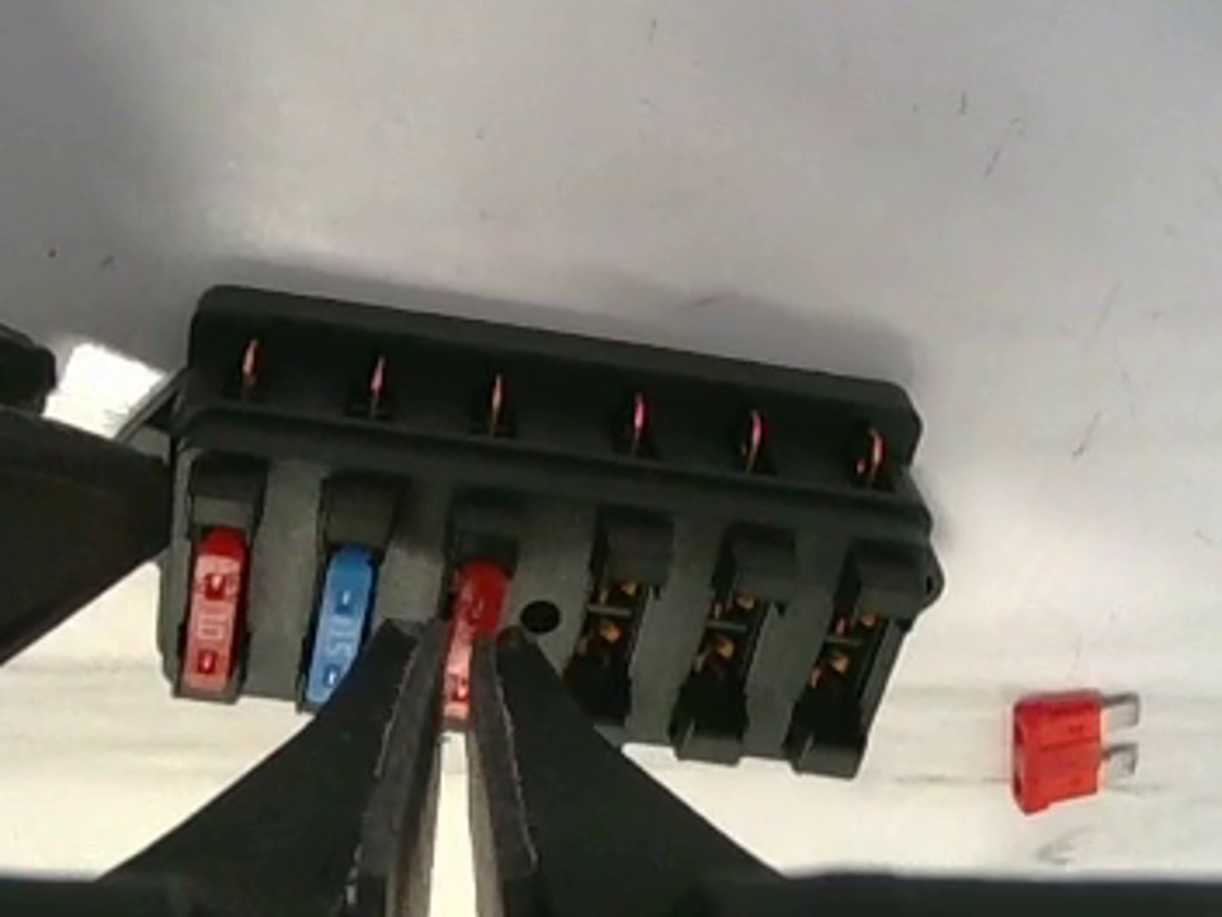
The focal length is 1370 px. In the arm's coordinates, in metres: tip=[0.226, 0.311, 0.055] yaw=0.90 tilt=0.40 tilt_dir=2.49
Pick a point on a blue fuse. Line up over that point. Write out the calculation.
Blue fuse: at (348, 585)
Going straight down, the gripper lands at: (426, 653)
Error right in the picture ≈ -0.008 m
Error up in the picture ≈ 0.009 m
Picture right, in the arm's axes = (cos(yaw), sin(yaw)) = (cos(0.90), sin(0.90)) = (0.622, 0.783)
Picture up, in the arm's axes = (-sin(yaw), cos(yaw)) = (-0.783, 0.622)
Move = error right * picture right + error up * picture up = -0.008 * (0.622, 0.783) + 0.009 * (-0.783, 0.622) = (-0.012, -0.001) m
Goal = tip + move = (0.226, 0.311) + (-0.012, -0.001) = (0.214, 0.310) m
Length of the move = sqrt((-0.012)^2 + (-0.001)^2) = 0.012 m
Lined up already (within 0.02 m)? 0.012 < 0.02, so yes
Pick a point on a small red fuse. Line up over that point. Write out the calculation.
Small red fuse: at (216, 567)
Going straight down, the gripper lands at: (426, 653)
Error right in the picture ≈ -0.022 m
Error up in the picture ≈ 0.012 m
Picture right, in the arm's axes = (cos(yaw), sin(yaw)) = (cos(0.90), sin(0.90)) = (0.622, 0.783)
Picture up, in the arm's axes = (-sin(yaw), cos(yaw)) = (-0.783, 0.622)
Move = error right * picture right + error up * picture up = -0.022 * (0.622, 0.783) + 0.012 * (-0.783, 0.622) = (-0.023, -0.010) m
Goal = tip + move = (0.226, 0.311) + (-0.023, -0.010) = (0.203, 0.301) m
Length of the move = sqrt((-0.023)^2 + (-0.010)^2) = 0.025 m
Lined up already (within 0.02 m)? 0.025 >= 0.02, so no
